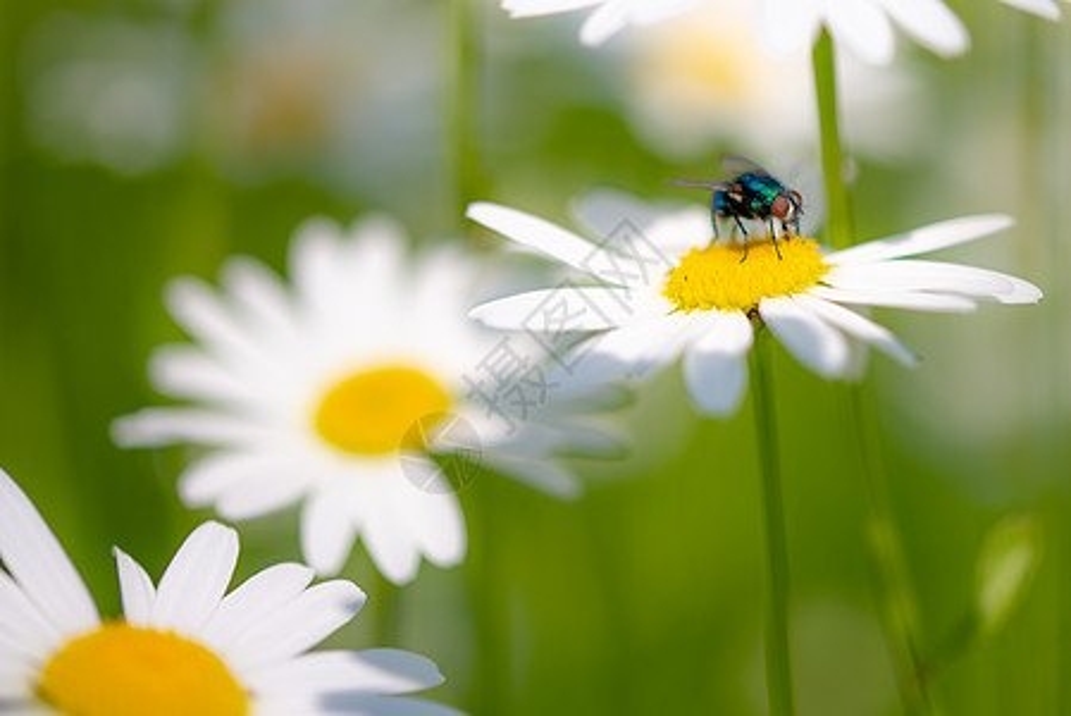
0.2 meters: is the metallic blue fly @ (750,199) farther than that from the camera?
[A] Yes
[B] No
B
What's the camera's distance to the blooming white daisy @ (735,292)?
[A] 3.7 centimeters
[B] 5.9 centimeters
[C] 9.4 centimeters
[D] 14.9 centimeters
D
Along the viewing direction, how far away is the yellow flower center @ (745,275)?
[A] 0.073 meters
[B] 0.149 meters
B
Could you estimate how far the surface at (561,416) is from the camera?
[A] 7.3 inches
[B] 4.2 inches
A
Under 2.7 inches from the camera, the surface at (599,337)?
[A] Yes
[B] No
B
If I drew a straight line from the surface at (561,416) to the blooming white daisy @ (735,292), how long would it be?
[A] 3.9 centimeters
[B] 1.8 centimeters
A
